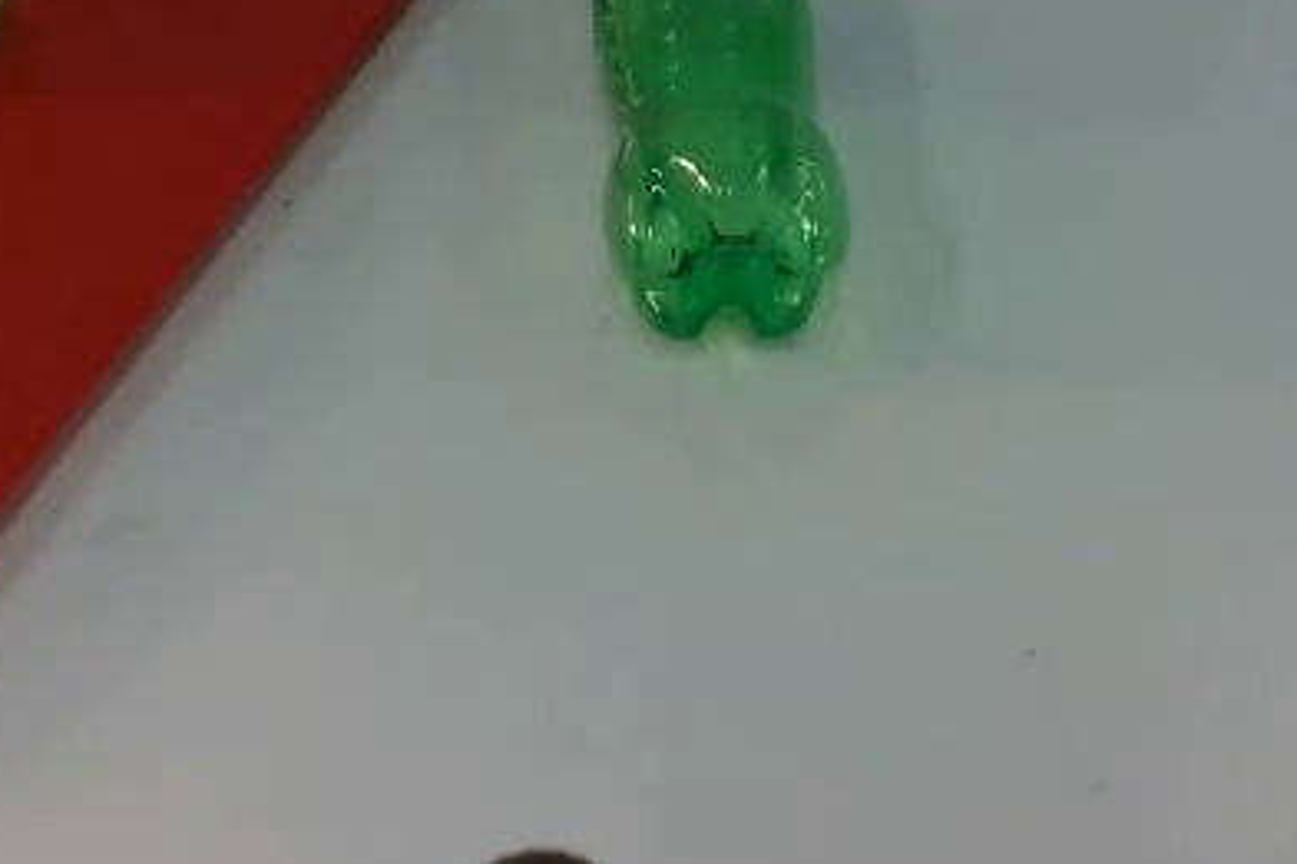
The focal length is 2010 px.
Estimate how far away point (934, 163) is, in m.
0.55
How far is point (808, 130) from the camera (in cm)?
49.8
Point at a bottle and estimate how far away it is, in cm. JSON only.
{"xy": [726, 216], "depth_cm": 47.9}
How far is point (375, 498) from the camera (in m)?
0.49
